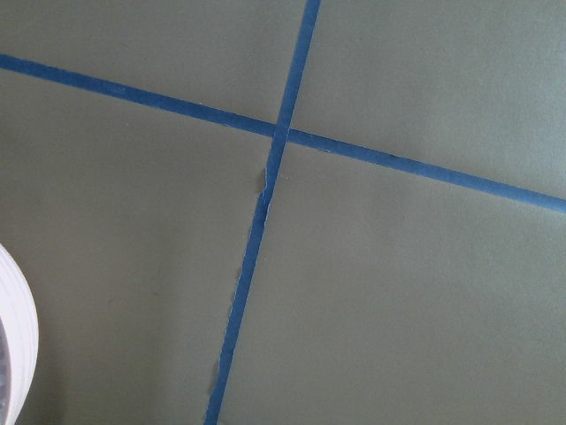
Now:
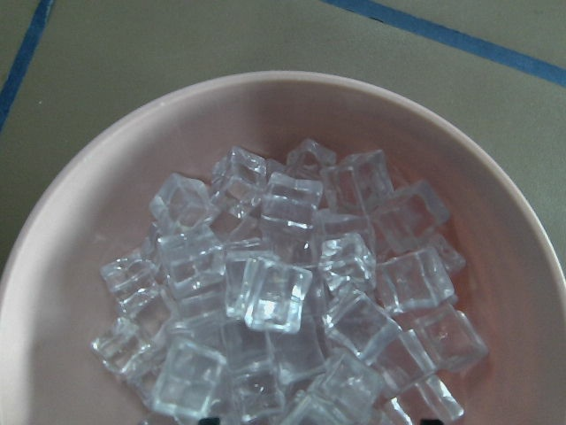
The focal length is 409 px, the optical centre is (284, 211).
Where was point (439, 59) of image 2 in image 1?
[41, 94]
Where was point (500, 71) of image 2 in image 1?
[93, 99]
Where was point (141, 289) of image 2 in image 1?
out of view
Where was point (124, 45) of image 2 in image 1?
out of view
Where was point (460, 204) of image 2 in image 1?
out of view
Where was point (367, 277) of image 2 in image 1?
out of view
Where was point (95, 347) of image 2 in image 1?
out of view
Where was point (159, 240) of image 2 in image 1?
out of view
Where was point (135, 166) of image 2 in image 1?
out of view
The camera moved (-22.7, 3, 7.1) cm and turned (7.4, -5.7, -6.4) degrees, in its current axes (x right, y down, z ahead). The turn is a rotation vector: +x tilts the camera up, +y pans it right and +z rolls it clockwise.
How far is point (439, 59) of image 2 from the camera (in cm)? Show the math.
In image 1: (41, 94)
Lens distortion: small
Corrected for the turn = (41, 94) rotated by (-7.4, 5.7, 6.4) degrees = (110, 132)
Parallax in x = 110 − 439 = -329 px
Pixels from centre = 110 − 284 = -174 px
Depth = (focal length × move right − pixels from centre × move ahead) ÷ parallax = (409 × (-22.7) − (-174) × 7.1) ÷ (-329) = (-9284.3 − (-1235.4)) ÷ (-329) = -8048.9 ÷ (-329) = 24.5 cm
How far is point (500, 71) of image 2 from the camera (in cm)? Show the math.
In image 1: (93, 99)
Lens distortion: small
Corrected for the turn = (93, 99) rotated by (-7.4, 5.7, 6.4) degrees = (155, 140)
Parallax in x = 155 − 500 = -345 px
Pixels from centre = 155 − 284 = -129 px
Depth = (focal length × move right − pixels from centre × move ahead) ÷ parallax = (409 × (-22.7) − (-129) × 7.1) ÷ (-345) = (-9284.3 − (-915.9)) ÷ (-345) = -8368.4 ÷ (-345) = 24.3 cm
